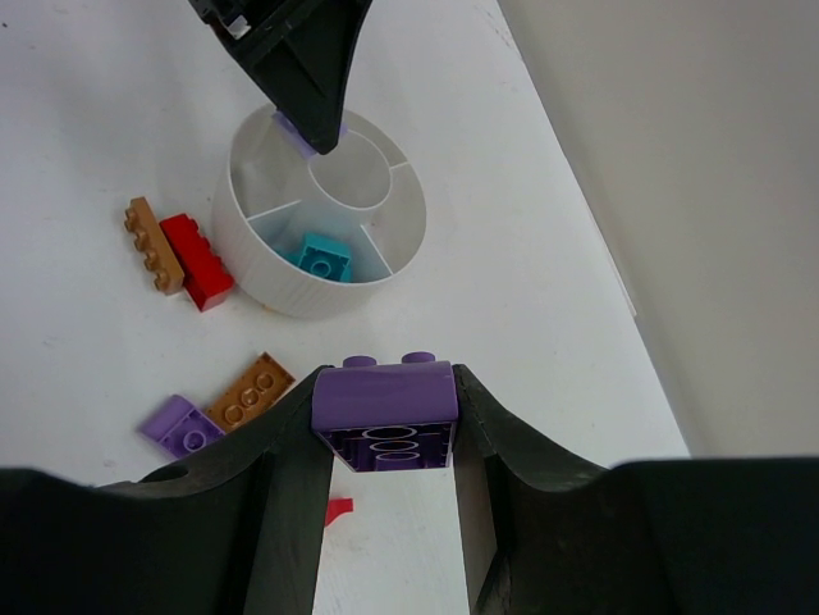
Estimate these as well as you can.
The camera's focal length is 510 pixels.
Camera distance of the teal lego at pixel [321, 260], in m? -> Maybe 0.334m.
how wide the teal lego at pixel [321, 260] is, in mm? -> The teal lego at pixel [321, 260]: about 37mm.
